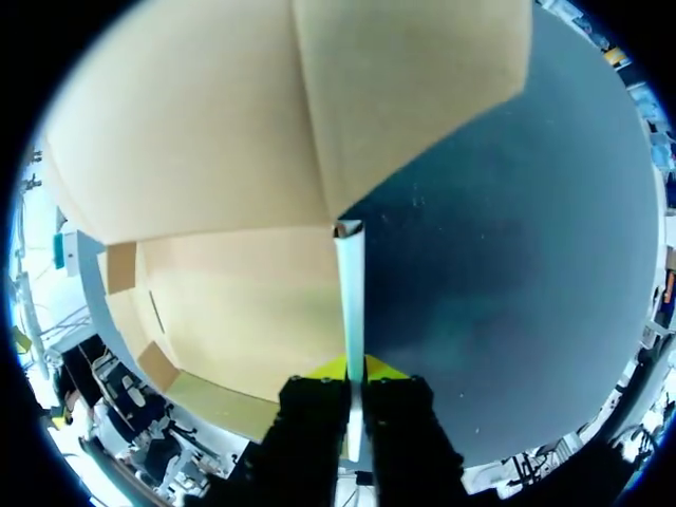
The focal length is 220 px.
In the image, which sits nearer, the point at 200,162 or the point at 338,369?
the point at 338,369

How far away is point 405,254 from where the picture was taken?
0.12 metres

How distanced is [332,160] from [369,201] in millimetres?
31

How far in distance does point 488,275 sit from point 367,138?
0.11 metres

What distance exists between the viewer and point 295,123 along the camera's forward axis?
0.10m

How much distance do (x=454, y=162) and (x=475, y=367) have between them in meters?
0.14

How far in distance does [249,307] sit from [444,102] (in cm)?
16.9

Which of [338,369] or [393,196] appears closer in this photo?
[338,369]

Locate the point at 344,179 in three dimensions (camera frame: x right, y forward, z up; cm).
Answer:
(-0.4, 10.7, 4.8)

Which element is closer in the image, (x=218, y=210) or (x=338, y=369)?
(x=338, y=369)

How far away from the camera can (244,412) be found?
136mm

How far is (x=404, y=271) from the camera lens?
12.6 cm

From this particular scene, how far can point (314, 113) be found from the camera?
3.87 inches

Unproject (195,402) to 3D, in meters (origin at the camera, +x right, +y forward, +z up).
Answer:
(-0.140, 0.133, -0.117)

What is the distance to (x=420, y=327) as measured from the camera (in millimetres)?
131

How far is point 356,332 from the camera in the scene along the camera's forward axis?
75 millimetres

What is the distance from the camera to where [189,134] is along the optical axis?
0.336 ft

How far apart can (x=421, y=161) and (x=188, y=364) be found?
25.5 cm

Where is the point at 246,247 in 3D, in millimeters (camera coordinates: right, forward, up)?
(-62, 117, 14)

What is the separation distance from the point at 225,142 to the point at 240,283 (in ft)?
0.30

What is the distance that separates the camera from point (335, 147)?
0.10 metres
